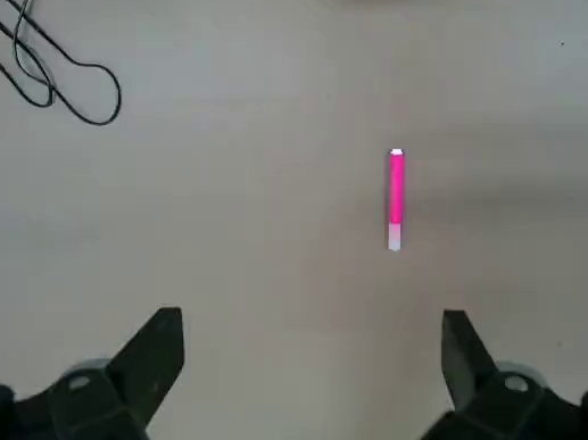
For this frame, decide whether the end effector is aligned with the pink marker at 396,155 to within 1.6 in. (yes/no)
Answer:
No
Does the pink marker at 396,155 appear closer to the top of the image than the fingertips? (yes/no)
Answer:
Yes.
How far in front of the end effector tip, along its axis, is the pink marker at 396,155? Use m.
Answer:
Something like 0.413 m.
